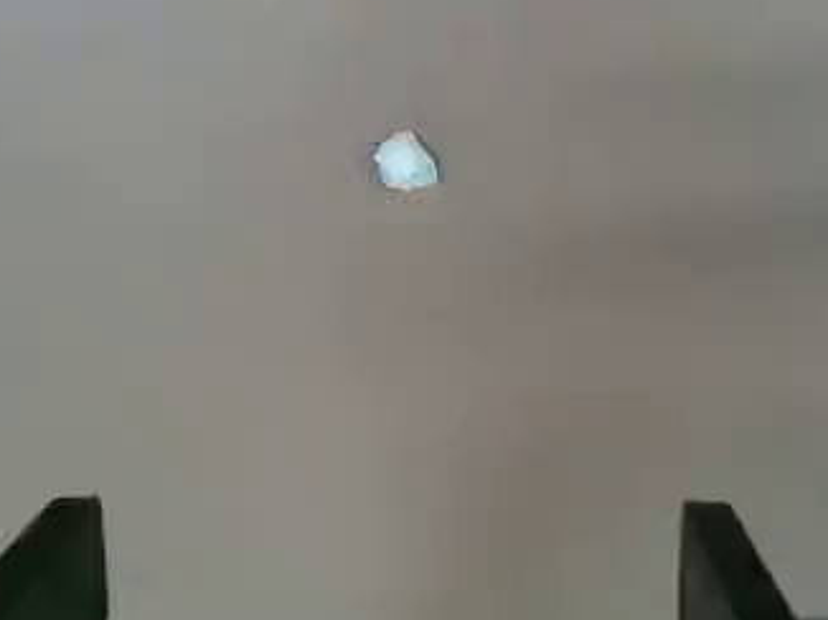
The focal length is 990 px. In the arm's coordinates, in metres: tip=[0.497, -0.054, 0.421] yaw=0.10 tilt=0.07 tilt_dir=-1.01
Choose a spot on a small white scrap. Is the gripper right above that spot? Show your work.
Small white scrap: pixel (405, 168)
Going straight down, the gripper lands at: (426, 147)
Error right in the image ≈ -0.012 m
Error up in the image ≈ -0.012 m
Image right, in the arm's axes = (cos(yaw), sin(yaw)) = (cos(0.10), sin(0.10)) = (0.995, 0.100)
Image up, in the arm's axes = (-sin(yaw), cos(yaw)) = (-0.100, 0.995)
Move = error right × image right + error up × image up = -0.012 × (0.995, 0.100) + (-0.012) × (-0.100, 0.995) = (-0.011, -0.013) m
Target = tip + move = (0.497, -0.054) + (-0.011, -0.013) = (0.486, -0.067) m
Distance to move = √((-0.011)² + (-0.013)²) = 0.017 m
Lined up (within 0.02 m)? 0.017 < 0.02, so yes
